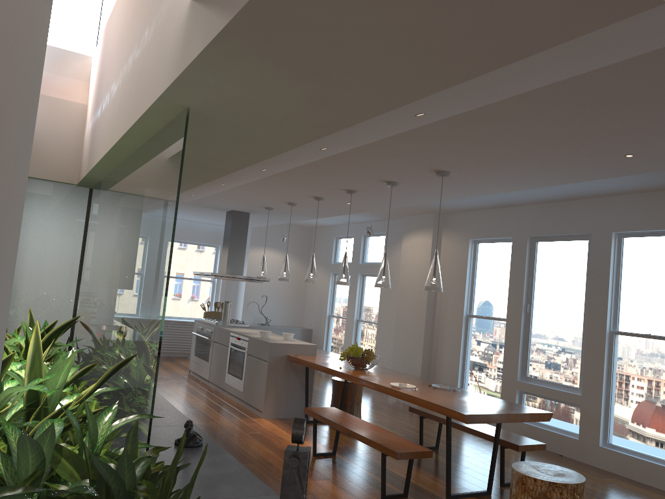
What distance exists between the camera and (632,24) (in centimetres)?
169

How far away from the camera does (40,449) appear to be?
1896mm

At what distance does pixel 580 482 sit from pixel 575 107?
2.33 meters

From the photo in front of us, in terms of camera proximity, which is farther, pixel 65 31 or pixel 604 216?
pixel 65 31

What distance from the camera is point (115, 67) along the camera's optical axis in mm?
4225

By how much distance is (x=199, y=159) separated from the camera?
13.1 feet

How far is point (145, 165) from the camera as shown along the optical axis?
3.54 meters

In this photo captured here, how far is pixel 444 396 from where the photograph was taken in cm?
462

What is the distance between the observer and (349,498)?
4.10m

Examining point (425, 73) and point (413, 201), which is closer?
point (425, 73)

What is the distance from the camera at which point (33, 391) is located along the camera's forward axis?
2672 mm

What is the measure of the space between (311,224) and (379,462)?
250 inches

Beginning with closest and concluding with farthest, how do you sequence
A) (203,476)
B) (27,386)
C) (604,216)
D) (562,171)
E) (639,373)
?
(27,386) < (203,476) < (562,171) < (639,373) < (604,216)

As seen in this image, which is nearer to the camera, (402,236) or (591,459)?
(591,459)

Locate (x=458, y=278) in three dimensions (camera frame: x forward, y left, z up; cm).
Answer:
(771, -168, -39)

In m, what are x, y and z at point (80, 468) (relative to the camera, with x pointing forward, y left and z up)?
(2.12, 0.93, -0.81)

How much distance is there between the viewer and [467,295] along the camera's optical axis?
7582mm

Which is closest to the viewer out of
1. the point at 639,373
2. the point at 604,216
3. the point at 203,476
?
the point at 203,476

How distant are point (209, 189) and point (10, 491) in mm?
4451

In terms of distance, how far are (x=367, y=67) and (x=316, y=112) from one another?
24.0 inches

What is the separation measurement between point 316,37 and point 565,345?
5322 mm

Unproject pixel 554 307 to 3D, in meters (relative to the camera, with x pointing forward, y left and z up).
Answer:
(6.42, -2.47, -0.65)

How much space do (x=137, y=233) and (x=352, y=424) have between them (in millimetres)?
2382
